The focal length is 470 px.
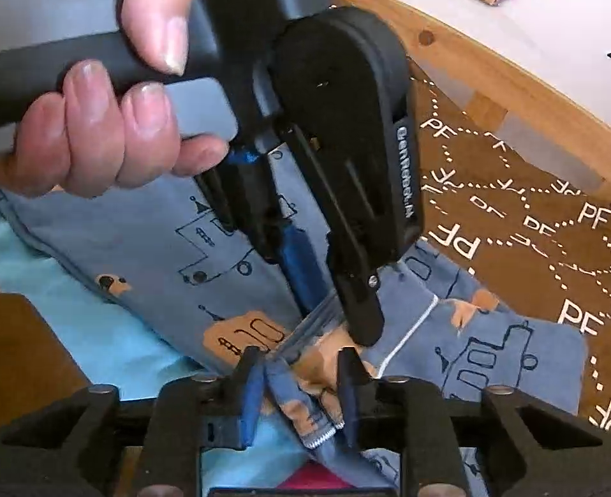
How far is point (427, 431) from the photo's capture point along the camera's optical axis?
0.073 m

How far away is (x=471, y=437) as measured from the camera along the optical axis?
0.086 meters

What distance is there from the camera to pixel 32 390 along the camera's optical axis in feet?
0.439

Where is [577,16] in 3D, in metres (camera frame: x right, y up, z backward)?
(0.357, 0.303, -0.495)

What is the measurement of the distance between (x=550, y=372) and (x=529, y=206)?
10.15 inches

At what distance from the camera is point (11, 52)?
10.1 cm

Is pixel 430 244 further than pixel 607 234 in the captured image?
No

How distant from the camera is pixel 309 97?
154mm

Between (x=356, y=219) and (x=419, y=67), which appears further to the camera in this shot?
(x=419, y=67)

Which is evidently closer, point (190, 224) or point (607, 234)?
point (190, 224)

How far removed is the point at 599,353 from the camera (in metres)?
0.265

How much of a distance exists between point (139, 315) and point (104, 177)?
0.071m

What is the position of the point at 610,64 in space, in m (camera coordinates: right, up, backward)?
(0.397, 0.239, -0.492)

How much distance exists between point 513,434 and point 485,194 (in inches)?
16.28

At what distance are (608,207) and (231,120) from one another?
0.422 metres

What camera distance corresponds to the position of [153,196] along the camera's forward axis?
0.840 feet

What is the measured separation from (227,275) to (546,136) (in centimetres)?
44.4

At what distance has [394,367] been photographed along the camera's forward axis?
8.78 inches

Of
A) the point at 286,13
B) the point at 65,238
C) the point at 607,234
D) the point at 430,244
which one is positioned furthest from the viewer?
the point at 607,234

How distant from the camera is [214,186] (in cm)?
20.9

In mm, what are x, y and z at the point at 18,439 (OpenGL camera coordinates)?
(-51, -34, -68)

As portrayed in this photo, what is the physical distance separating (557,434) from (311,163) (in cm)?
12.6

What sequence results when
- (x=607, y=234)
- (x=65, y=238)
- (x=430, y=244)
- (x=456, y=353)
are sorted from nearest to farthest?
(x=65, y=238) → (x=456, y=353) → (x=430, y=244) → (x=607, y=234)
